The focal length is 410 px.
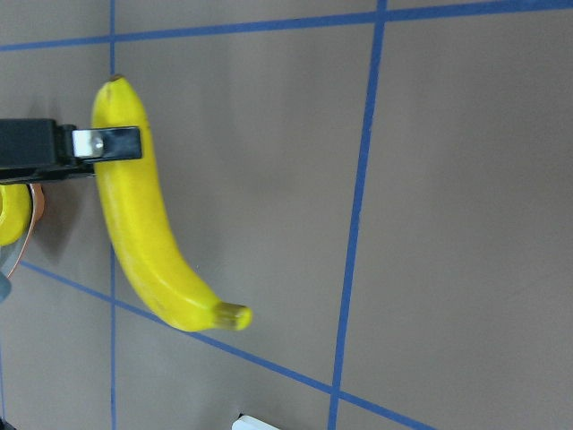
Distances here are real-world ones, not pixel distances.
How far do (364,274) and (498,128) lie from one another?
7.38 inches

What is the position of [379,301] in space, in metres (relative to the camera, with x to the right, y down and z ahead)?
(0.096, 0.091, 0.430)

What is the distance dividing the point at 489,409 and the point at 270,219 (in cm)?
29.3

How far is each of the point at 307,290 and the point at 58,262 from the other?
0.513m

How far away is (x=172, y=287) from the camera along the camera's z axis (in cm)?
29.8

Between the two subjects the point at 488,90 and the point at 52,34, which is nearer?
the point at 488,90

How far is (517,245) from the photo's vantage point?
357mm

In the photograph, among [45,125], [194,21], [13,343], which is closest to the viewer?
[45,125]

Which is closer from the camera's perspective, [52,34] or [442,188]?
[442,188]

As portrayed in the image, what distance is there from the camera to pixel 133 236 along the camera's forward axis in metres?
0.292

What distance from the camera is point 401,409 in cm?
43.2

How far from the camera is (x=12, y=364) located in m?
0.899

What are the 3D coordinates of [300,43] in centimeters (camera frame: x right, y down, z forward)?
(1.4, -18.1, 43.9)

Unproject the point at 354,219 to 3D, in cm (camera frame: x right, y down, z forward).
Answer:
(7.1, 0.6, 43.3)

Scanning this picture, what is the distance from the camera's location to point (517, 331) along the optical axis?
1.198 ft

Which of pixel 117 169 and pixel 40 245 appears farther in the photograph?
pixel 40 245

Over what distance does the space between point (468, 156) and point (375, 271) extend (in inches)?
5.70

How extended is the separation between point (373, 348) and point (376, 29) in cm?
32.3

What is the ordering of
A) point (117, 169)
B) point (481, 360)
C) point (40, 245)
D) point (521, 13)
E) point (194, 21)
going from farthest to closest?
point (40, 245) > point (194, 21) > point (481, 360) > point (521, 13) > point (117, 169)

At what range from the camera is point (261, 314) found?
51.5 cm

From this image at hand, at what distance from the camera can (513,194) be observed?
13.89 inches

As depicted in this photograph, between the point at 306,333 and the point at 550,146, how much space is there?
0.311 metres

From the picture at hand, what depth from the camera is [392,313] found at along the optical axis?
424 mm
